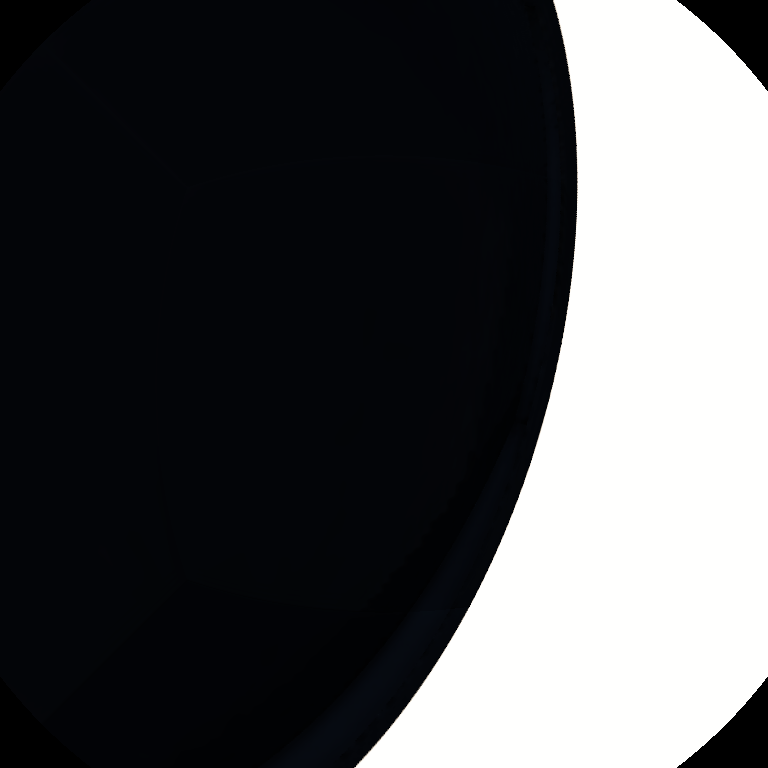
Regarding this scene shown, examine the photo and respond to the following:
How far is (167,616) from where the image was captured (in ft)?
0.208

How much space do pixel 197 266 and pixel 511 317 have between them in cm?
57.6

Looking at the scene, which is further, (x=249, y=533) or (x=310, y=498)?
(x=310, y=498)

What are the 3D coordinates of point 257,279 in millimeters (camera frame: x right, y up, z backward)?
(-39, 32, -79)

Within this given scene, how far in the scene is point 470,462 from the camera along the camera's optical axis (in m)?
0.512

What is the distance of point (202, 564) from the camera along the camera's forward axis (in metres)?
0.079

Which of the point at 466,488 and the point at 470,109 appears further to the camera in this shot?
the point at 466,488

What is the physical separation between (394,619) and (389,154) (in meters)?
0.617

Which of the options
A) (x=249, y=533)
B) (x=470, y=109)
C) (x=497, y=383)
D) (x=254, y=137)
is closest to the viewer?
(x=254, y=137)

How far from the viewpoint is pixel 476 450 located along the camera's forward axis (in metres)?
0.536

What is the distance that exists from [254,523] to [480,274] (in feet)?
0.956

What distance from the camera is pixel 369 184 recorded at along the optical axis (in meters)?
0.107

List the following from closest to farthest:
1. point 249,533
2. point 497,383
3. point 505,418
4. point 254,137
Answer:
point 254,137 < point 249,533 < point 497,383 < point 505,418

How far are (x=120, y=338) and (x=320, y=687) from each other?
424mm

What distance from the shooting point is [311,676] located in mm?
183

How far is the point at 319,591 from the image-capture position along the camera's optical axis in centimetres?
15.7

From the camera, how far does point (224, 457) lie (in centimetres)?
8.4

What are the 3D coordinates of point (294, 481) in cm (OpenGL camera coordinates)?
(-3.9, -4.2, -11.7)

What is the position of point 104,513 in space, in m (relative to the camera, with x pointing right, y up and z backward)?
(-0.077, -0.036, -0.048)

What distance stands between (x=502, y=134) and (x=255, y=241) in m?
0.412

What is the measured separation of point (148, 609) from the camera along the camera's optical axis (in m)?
0.057

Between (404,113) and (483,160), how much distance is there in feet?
0.550
